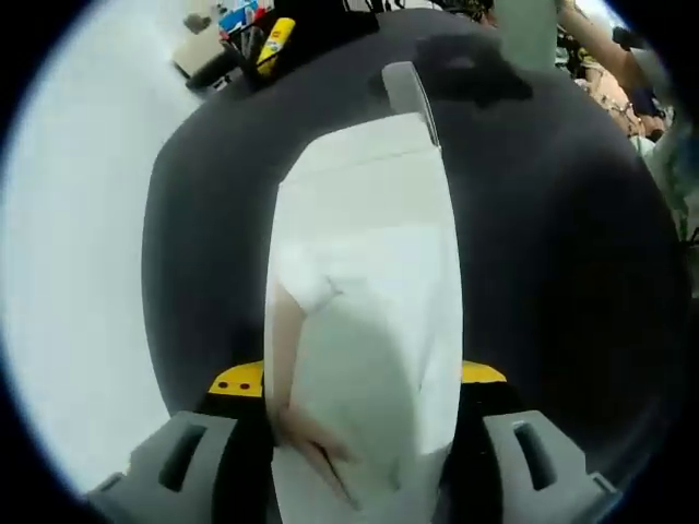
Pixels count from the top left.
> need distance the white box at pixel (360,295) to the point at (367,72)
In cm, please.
25.3 cm
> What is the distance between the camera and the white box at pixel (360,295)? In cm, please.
7.1 cm
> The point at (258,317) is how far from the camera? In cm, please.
15.2 cm
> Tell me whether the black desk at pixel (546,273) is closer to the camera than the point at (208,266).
yes
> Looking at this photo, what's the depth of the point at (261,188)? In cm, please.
18.1 cm
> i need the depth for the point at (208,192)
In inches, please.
8.1 in
